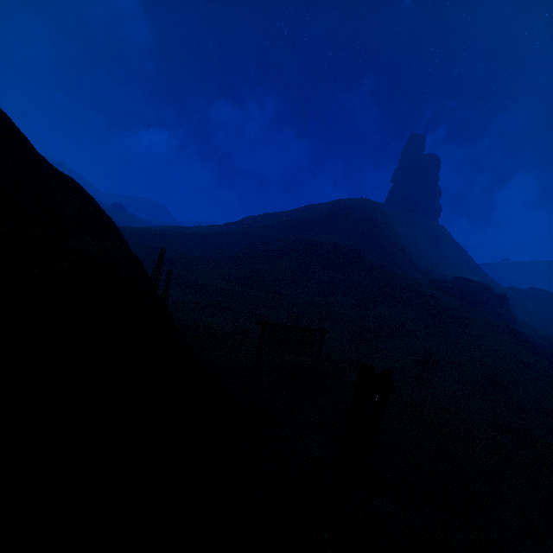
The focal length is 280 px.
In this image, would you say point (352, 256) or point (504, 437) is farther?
point (352, 256)

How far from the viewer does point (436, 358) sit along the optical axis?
20766 mm

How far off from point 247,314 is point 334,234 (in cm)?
2822

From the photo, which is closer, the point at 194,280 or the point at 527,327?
the point at 194,280

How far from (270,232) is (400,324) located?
27886 millimetres

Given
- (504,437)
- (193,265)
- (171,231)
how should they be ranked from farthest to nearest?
(171,231) > (193,265) > (504,437)

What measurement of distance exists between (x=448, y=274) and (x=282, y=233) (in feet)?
125

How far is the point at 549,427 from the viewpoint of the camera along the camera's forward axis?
41.8 ft

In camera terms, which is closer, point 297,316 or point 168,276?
point 168,276

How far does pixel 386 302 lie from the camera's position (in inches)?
1175

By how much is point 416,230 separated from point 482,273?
85.5 ft

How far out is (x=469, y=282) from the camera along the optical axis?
44.7 m

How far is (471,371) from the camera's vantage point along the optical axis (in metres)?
18.7

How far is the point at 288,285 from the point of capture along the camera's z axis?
3241cm

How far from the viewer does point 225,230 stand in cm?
5475

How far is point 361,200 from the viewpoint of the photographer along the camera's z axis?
189 ft

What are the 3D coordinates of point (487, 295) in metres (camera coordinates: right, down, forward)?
(30.59, 2.69, 40.03)

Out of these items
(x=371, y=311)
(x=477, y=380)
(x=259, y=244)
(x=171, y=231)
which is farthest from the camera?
(x=171, y=231)

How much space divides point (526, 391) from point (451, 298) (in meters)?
17.4

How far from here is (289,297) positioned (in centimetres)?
2994

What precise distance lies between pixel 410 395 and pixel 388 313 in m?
15.5

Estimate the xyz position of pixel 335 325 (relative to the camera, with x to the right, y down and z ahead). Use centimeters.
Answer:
(545, 449, 2545)

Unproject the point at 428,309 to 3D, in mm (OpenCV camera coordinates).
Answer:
(15828, 3472, 28859)
